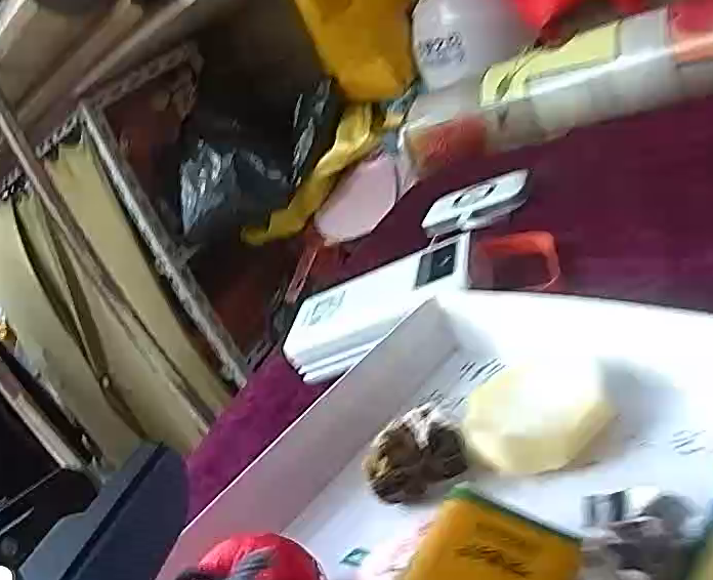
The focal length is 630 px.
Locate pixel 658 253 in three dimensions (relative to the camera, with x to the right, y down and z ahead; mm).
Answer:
(190, -22, 367)

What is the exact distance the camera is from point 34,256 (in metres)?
1.40

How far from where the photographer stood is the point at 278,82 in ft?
3.93

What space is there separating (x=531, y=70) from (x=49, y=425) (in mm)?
792

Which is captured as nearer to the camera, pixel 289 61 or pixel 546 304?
pixel 546 304

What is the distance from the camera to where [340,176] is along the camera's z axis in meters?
1.05

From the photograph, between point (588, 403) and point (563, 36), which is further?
point (563, 36)

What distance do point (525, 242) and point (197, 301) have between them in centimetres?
81.7

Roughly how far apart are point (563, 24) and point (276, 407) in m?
0.52

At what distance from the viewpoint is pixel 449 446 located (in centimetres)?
29.9

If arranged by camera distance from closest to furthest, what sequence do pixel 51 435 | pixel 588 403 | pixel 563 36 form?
pixel 588 403
pixel 563 36
pixel 51 435

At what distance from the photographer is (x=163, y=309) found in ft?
3.81

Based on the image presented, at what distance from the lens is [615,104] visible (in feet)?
1.83

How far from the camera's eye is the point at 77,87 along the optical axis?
37.78 inches

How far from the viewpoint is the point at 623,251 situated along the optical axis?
39.1 cm

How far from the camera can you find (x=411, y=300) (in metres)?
0.42

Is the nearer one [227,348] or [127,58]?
[127,58]

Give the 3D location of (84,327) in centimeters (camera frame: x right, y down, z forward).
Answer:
(-66.5, 9.4, 143.7)

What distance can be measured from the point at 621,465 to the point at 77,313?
140.7 centimetres

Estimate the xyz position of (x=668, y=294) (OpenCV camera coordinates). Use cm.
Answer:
(17.8, 0.4, 33.2)

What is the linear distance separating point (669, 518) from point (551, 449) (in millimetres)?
92

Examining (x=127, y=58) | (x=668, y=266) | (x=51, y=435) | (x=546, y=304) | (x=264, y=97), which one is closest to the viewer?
(x=546, y=304)

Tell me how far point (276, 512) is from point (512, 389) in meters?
0.14
